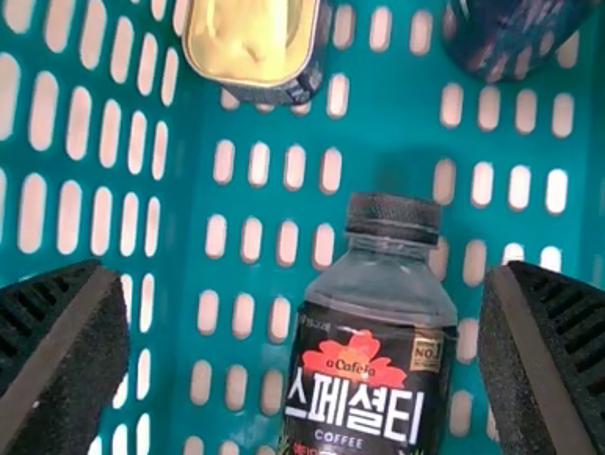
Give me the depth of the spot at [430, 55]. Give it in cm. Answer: Maybe 29.9cm.
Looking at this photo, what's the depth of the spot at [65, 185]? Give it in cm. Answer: Roughly 22.2cm from the viewpoint.
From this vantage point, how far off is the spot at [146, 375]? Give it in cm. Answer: That's 28.4cm.
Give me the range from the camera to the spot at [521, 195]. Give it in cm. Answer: I'd say 29.0cm.
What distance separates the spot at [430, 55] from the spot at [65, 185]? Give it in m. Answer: Just about 0.181m.
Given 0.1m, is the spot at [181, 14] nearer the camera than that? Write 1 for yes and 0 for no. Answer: 0
